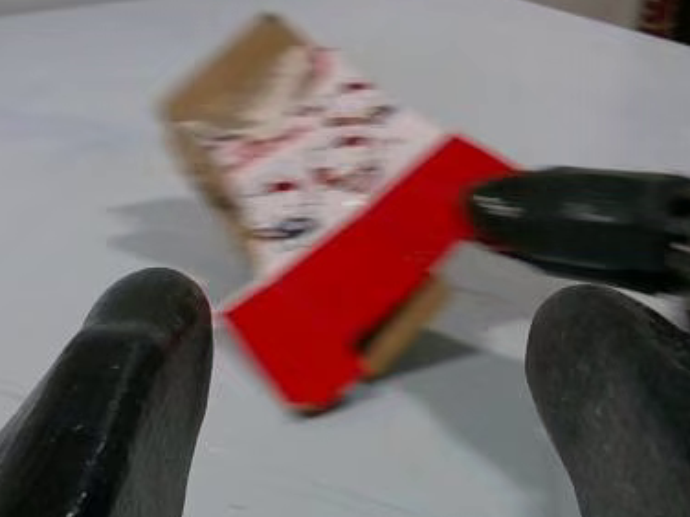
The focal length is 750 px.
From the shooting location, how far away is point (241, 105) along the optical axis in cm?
30.7

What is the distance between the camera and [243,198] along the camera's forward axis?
0.279 metres

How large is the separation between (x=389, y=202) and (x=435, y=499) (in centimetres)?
9.8

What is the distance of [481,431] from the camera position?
8.96 inches

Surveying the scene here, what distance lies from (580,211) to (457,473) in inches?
3.21

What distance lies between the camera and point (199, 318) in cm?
9.6

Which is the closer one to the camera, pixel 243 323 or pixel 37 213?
pixel 243 323

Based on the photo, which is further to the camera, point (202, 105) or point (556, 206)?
point (202, 105)

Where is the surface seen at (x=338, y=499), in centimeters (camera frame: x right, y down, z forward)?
(-0.2, 6.6, 20.5)

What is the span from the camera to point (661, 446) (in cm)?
7.1

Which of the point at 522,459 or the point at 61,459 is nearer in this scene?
the point at 61,459

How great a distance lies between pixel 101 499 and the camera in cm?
6.0

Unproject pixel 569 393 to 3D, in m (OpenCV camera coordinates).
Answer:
(0.028, 0.017, 0.094)

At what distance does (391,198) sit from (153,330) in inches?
7.08

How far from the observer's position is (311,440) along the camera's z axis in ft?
0.731

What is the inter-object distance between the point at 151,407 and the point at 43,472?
0.041 ft

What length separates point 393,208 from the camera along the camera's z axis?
0.253 meters
